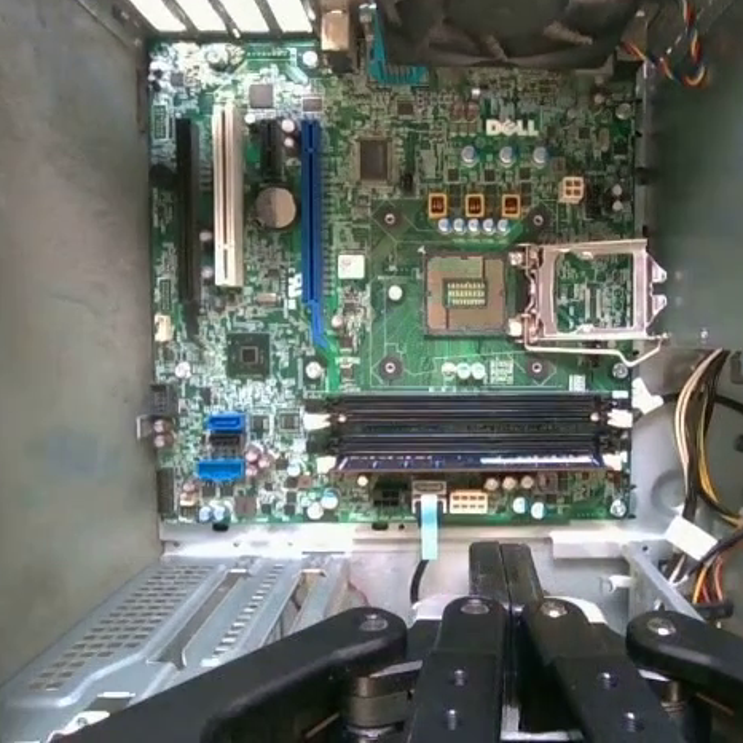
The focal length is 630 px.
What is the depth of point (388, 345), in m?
0.321
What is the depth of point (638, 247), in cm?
29.9
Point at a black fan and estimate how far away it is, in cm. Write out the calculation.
Location: (442, 21)
Endpoints: (381, 23), (627, 23)
Size in the image = 627 − 381 = 246 px
Real size ≈ 9.1 cm
Depth = focal length × real size ÷ size in the image = 630 × 9.1 ÷ 246 = 23.3 cm
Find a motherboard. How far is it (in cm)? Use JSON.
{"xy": [396, 252], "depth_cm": 31.8}
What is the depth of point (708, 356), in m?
0.315
